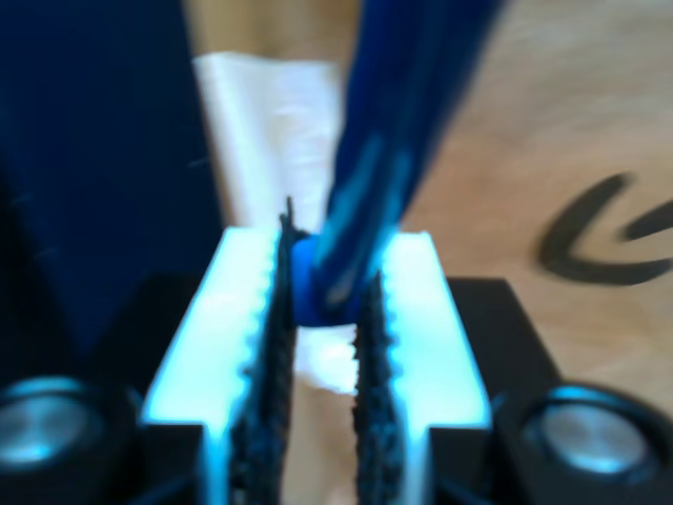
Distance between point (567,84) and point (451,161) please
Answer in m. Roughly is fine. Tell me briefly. Straight line: 0.05m.
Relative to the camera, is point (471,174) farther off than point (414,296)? Yes.
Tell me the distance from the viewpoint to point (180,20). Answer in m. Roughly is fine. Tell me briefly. About 0.24m.
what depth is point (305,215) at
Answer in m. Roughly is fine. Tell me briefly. Around 0.27m.
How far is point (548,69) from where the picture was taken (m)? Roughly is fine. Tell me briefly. Its depth is about 0.22m.
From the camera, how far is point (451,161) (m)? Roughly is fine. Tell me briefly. Point (451,161) sits about 0.24m away.
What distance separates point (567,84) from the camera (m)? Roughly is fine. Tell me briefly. Maybe 0.22m.
